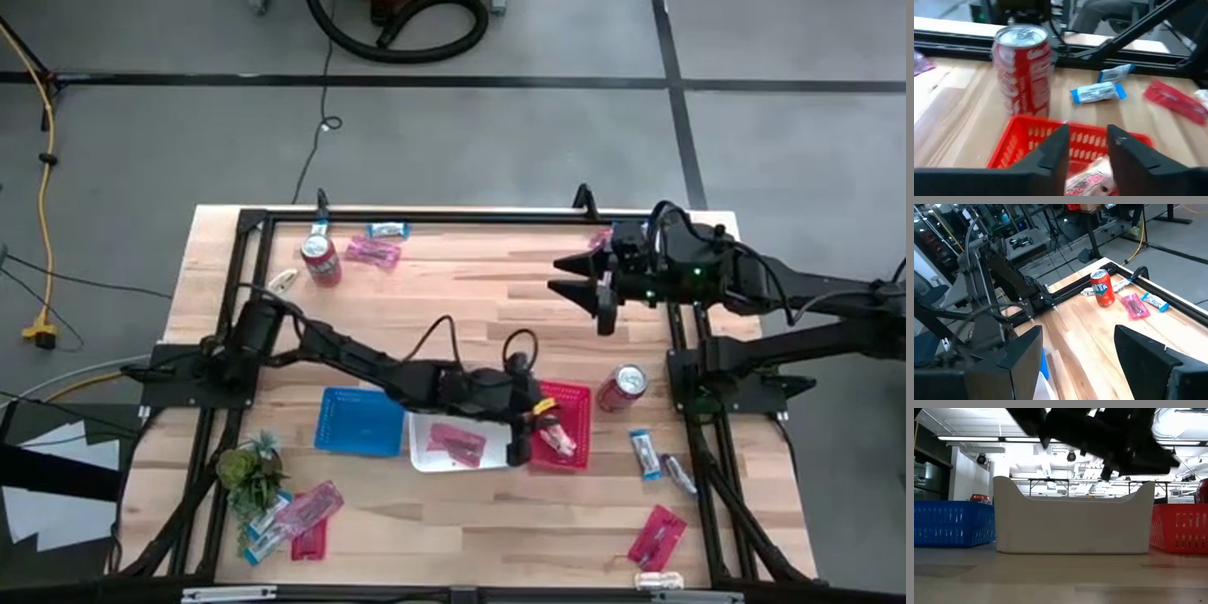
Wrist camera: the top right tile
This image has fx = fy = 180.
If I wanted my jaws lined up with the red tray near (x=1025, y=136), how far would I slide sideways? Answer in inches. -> left 2.6 inches
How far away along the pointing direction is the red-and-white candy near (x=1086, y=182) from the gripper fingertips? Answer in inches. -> approx. 1.8 inches
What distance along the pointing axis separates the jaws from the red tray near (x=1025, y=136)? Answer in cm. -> approx. 8.3 centimetres
